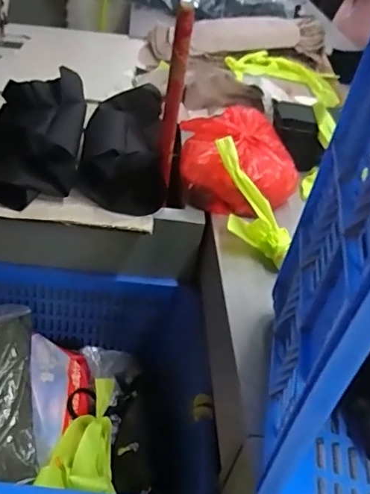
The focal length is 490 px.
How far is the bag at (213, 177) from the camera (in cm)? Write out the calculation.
Opposite edges: (179, 170), (297, 170)
True size ≈ 21.3 cm
Size in pixels = 297 − 179 = 118 px
Distance from the camera = focal length × true size ÷ size in pixels = 490 × 21.3 ÷ 118 = 88.4 cm
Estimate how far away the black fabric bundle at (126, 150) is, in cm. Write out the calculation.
Opposite edges: (136, 86), (135, 216)
True size ≈ 22.6 cm
Size in pixels = √((136 − 135)² + (216 − 86)²) = 130 px
Distance from the camera = focal length × true size ÷ size in pixels = 490 × 22.6 ÷ 130 = 85.2 cm
